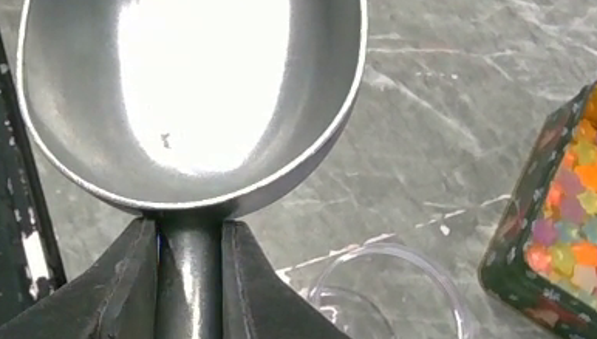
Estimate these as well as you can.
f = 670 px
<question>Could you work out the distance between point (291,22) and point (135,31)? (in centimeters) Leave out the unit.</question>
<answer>4.1</answer>
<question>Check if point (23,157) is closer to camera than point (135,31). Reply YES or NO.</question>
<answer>NO</answer>
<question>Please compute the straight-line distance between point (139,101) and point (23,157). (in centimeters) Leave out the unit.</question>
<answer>29.6</answer>
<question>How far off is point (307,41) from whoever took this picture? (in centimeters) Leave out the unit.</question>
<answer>17.1</answer>
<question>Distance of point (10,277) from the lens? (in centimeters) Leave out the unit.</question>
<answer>39.5</answer>
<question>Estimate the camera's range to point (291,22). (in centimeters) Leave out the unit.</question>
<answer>17.5</answer>
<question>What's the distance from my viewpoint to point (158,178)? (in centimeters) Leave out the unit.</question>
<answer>15.7</answer>
